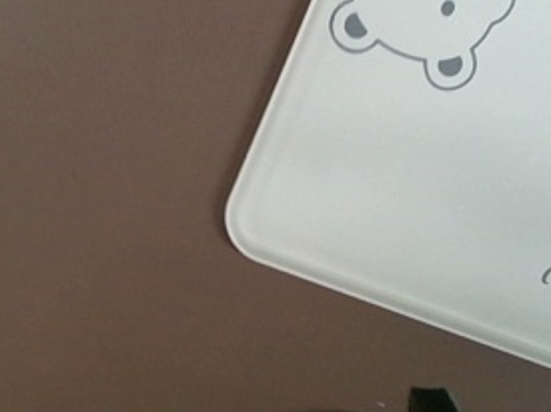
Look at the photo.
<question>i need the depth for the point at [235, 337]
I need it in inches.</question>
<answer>22.1 in</answer>
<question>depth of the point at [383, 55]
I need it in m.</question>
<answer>0.515 m</answer>
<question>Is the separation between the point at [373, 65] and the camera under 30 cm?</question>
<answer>no</answer>
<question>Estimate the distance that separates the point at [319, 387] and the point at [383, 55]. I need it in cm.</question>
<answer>24.3 cm</answer>
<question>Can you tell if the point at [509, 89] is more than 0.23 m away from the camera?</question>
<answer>yes</answer>
